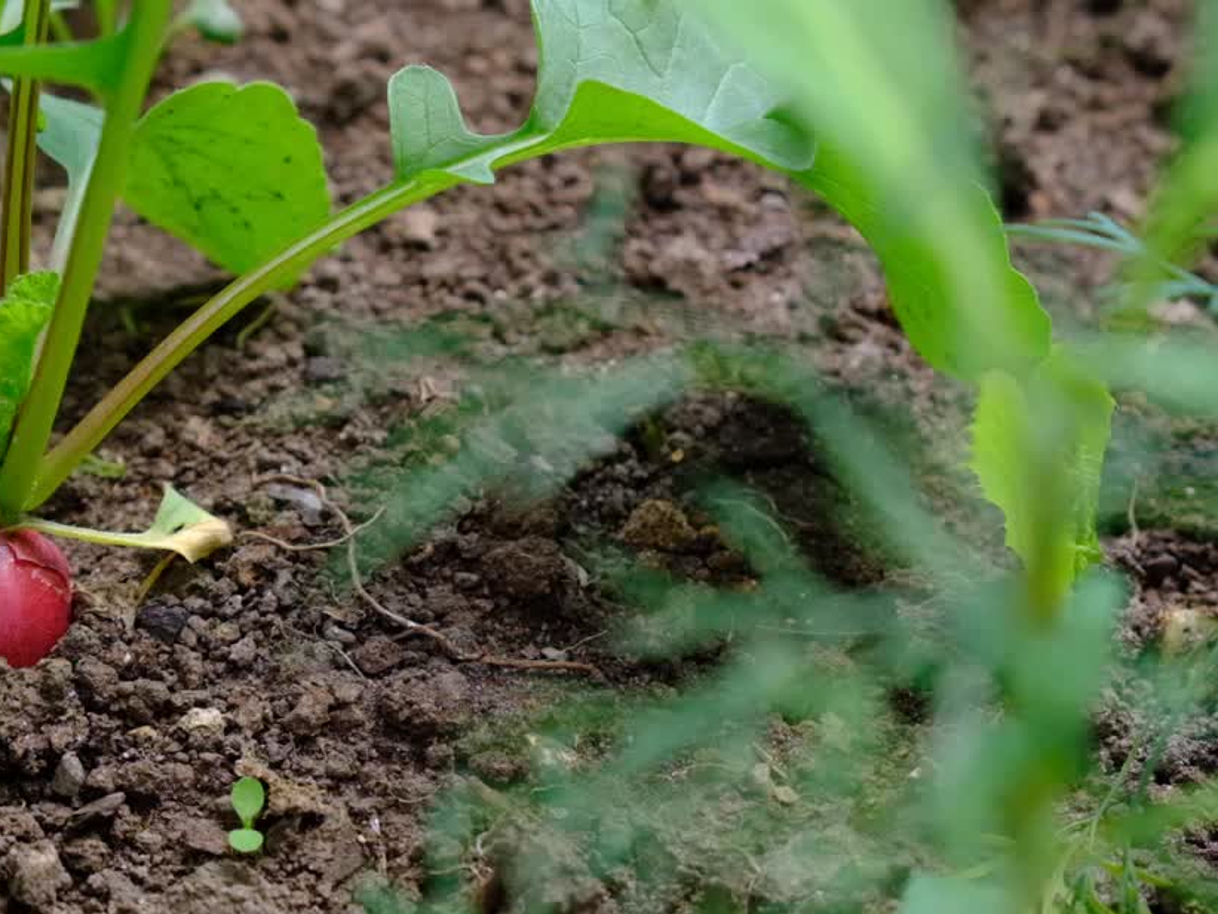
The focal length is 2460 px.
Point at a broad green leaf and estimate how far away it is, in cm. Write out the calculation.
Position in the image: (230, 171)
Endpoints: (135, 137), (331, 208)
Apparent span = √((331 - 135)² + (208 - 137)²) = 208 px
Real span ≈ 3.3 cm
Depth = focal length × real span / apparent span = 2460 × 3.3 / 208 = 39.0 cm
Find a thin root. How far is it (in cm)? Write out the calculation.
Position in the image: (382, 607)
Endpoints: (252, 481), (598, 675)
Apparent span = √((598 - 252)² + (675 - 481)²) = 397 px
Real span ≈ 5.9 cm
Depth = focal length × real span / apparent span = 2460 × 5.9 / 397 = 36.6 cm
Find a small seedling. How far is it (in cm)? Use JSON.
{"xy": [1193, 284], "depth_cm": 37.1}
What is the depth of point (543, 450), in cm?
39.4
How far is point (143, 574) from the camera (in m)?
0.379
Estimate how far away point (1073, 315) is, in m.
0.440
